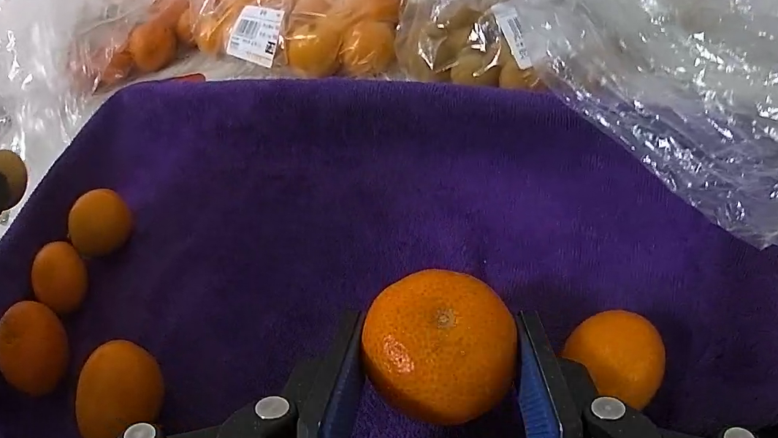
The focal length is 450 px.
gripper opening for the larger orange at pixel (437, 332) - 1.5 inches.
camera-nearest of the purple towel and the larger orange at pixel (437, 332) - The larger orange.
